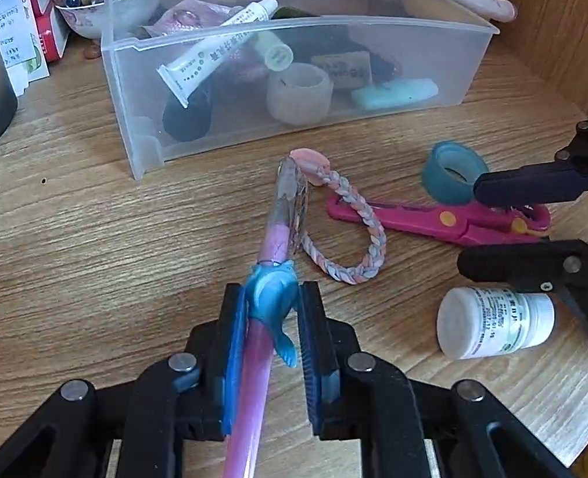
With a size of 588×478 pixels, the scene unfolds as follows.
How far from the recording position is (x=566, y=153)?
0.127m

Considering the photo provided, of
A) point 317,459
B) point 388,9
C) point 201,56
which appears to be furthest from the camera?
point 388,9

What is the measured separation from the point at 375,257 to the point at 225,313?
0.076 m

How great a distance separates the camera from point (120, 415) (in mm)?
67

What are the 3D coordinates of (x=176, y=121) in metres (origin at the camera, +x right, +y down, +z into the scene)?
(-0.058, -0.057, 0.162)

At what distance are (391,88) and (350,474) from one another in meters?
0.210

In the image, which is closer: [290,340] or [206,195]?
[290,340]

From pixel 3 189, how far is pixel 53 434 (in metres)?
0.175

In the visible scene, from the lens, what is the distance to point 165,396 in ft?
0.221

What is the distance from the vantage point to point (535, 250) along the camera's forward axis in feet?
0.358

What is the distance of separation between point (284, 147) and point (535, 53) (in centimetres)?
37.9

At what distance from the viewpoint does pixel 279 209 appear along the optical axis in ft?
0.477

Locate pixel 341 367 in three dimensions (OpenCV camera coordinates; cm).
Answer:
(1.2, 3.1, 8.2)

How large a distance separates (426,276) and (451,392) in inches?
3.67

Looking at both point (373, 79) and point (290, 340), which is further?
point (373, 79)

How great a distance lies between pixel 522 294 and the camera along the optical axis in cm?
12.3

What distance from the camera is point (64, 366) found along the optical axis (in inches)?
4.54

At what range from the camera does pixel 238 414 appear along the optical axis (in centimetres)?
10.6

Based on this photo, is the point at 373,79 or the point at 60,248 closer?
the point at 60,248

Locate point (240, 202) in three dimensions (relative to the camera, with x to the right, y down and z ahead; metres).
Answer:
(-0.026, -0.018, 0.174)

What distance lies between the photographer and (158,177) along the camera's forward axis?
0.177 meters

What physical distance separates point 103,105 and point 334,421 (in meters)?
0.237

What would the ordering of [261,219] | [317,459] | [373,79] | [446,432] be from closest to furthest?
[446,432], [317,459], [261,219], [373,79]
